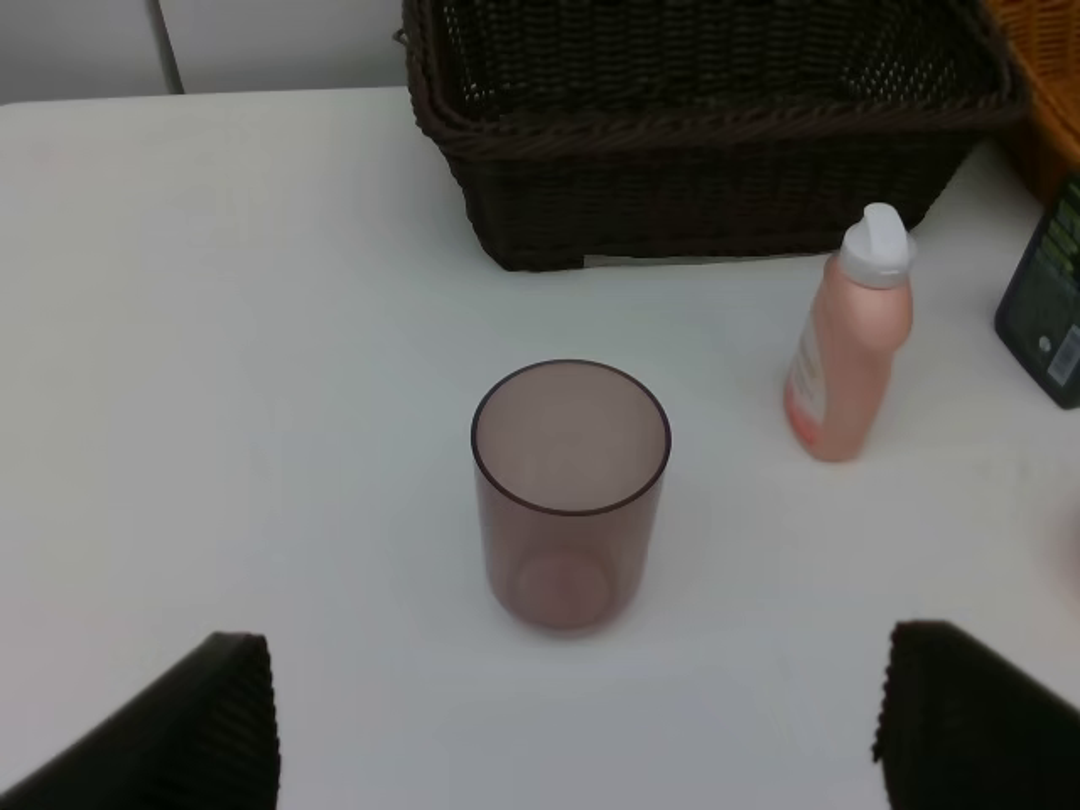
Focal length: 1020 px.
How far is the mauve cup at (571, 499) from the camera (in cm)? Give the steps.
Real size: about 10.9 cm
Edge pixels: (571, 360), (571, 635)
Apparent size = 635 - 360 = 275 px
Depth = focal length * real size / apparent size = 1020 * 10.9 / 275 = 40.4 cm
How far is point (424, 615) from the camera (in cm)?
41.6
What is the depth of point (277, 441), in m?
0.472
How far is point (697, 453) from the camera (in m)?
0.475
